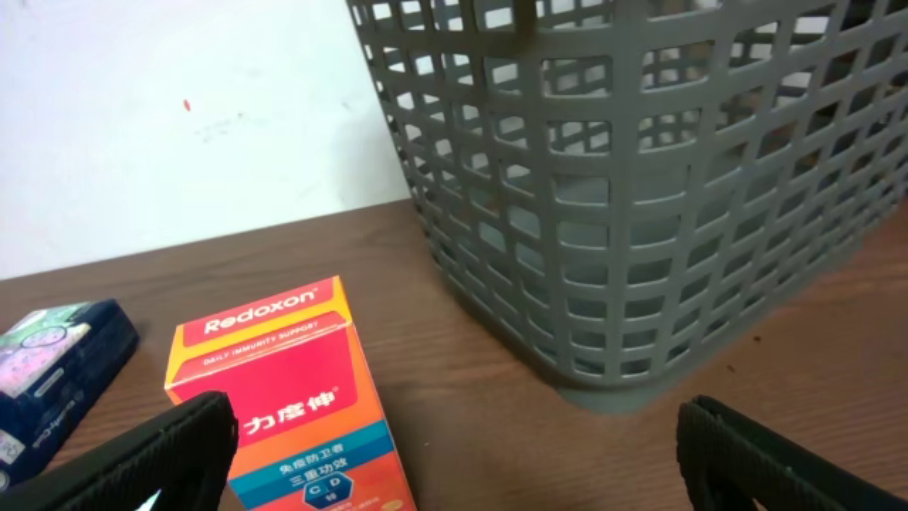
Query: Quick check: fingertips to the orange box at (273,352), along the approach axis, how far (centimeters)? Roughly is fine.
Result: 6 cm
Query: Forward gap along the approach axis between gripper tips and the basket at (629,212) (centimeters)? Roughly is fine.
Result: 10 cm
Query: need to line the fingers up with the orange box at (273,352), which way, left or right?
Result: left
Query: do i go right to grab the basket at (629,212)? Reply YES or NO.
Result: YES
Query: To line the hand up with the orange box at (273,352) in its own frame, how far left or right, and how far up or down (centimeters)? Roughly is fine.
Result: left: 7 cm, down: 3 cm
